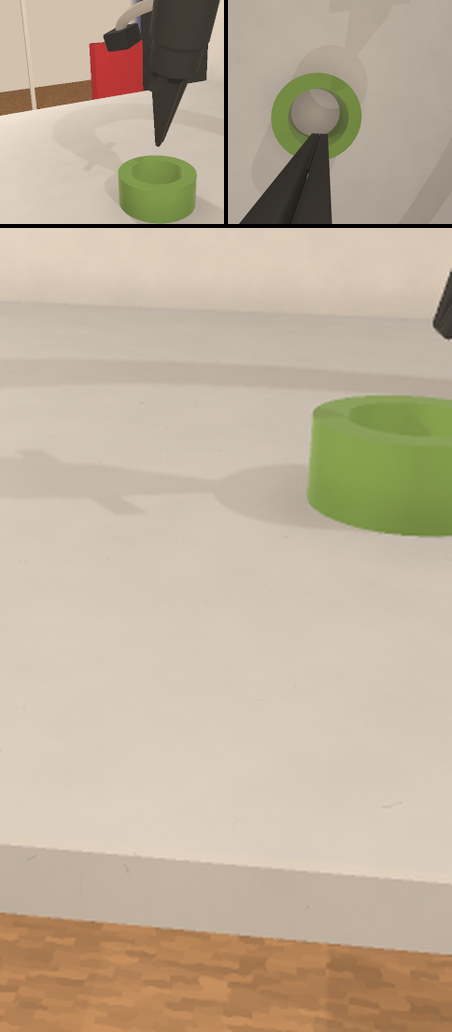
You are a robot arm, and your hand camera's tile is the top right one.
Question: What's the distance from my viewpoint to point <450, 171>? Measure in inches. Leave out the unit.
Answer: 12.6

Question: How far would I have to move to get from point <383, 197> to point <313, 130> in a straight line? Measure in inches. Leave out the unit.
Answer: 7.7

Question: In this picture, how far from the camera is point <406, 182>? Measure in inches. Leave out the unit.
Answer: 11.5

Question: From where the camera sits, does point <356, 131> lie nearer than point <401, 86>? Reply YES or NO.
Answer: YES

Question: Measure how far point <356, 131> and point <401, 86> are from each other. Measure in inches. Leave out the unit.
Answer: 5.1

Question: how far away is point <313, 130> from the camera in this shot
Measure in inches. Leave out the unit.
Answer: 9.0

